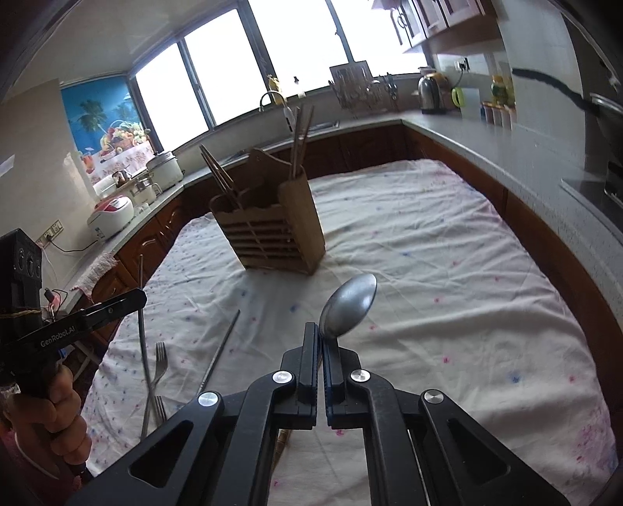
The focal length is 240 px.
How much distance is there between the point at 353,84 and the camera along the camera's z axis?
1.25 m

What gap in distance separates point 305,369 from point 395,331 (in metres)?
0.18

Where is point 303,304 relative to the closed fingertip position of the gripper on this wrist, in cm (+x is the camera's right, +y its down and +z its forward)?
(-1.7, 1.2, 17.8)

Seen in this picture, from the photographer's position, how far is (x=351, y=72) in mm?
1202

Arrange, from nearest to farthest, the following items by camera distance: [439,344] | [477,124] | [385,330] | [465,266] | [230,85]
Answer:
1. [439,344]
2. [385,330]
3. [465,266]
4. [477,124]
5. [230,85]

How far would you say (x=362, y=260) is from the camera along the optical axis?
0.34 meters

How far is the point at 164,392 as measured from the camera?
9.70 inches

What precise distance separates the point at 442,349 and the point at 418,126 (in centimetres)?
91.9

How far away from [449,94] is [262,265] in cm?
154.8

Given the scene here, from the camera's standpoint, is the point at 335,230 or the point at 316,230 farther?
the point at 335,230

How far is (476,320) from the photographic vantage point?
0.20 meters

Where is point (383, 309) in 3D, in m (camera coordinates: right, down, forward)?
(0.077, 0.049, 0.262)

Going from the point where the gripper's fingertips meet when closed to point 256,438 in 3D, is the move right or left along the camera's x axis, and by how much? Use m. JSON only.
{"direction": "left", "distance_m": 0.017}

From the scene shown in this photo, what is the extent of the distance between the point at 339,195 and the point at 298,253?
0.26m

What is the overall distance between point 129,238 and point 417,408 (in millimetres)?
1315

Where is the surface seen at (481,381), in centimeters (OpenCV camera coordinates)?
(14.9, 10.3, 15.8)

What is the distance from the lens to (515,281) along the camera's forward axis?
0.21 metres

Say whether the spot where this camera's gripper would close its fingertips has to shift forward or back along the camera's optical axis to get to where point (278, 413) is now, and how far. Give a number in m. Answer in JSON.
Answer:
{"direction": "back", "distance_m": 0.062}

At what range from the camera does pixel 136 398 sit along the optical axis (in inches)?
9.66

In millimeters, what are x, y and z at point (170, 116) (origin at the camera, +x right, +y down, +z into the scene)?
(-1352, -1393, 1598)

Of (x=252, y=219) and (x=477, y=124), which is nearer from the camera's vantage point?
(x=252, y=219)

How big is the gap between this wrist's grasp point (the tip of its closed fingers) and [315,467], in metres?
0.14

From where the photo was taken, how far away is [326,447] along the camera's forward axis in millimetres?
163

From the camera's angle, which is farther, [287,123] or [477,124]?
[287,123]

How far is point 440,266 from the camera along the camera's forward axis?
0.28m

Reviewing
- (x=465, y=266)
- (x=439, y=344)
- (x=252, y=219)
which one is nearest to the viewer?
(x=439, y=344)

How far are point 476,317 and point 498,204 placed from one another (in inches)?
13.65
